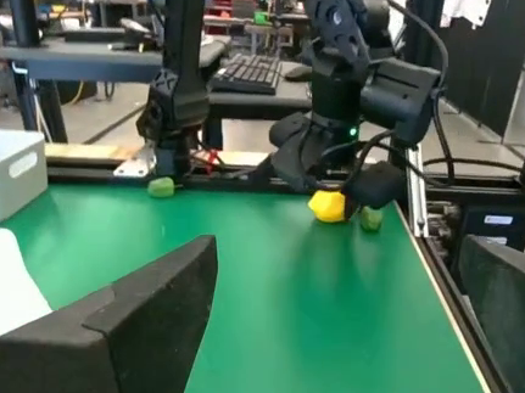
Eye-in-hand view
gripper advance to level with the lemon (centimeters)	39
